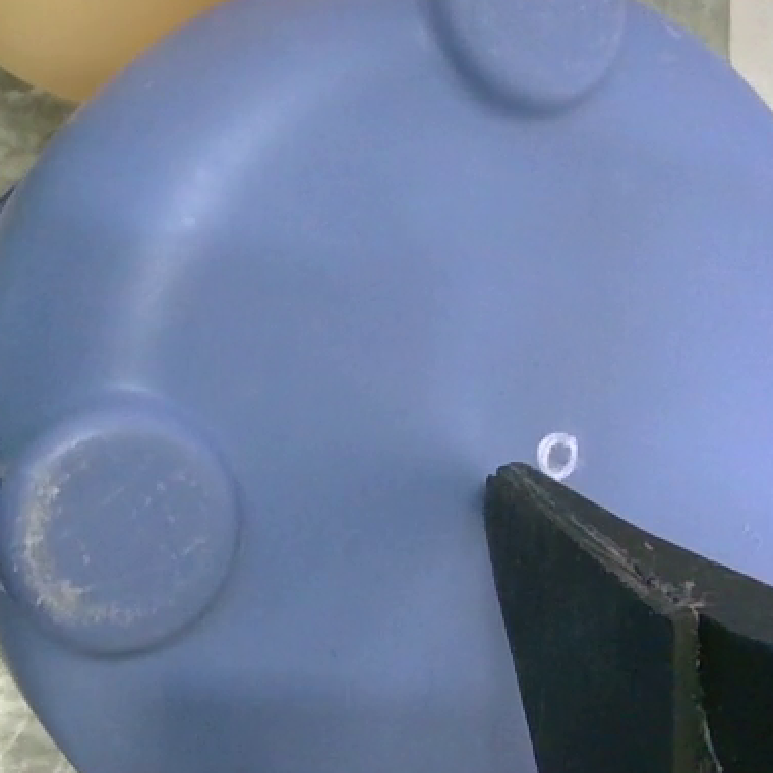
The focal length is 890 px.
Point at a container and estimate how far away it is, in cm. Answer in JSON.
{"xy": [415, 243], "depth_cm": 14.7}
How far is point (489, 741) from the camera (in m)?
0.15
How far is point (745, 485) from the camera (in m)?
0.17
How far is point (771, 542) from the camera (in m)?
0.17
